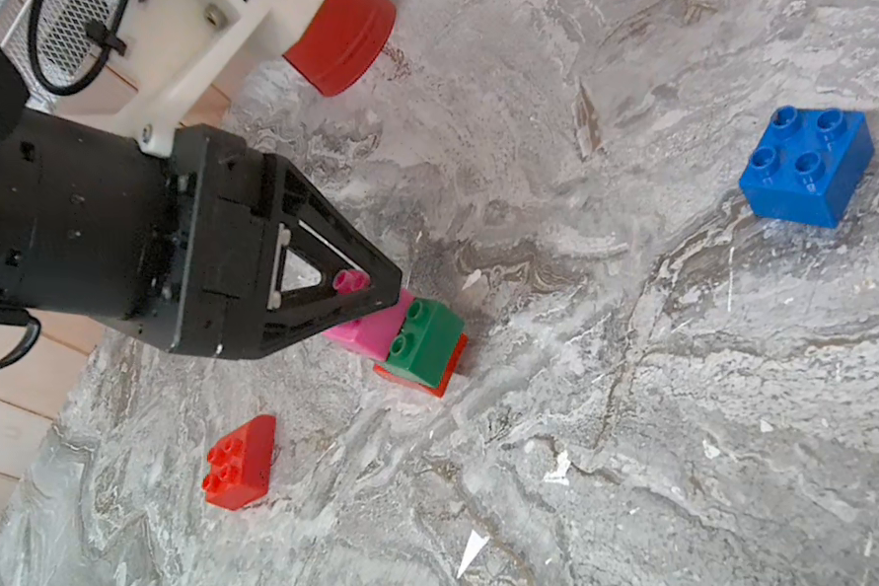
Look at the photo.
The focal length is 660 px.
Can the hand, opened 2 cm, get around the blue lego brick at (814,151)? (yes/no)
No
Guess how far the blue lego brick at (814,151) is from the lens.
23.0 cm
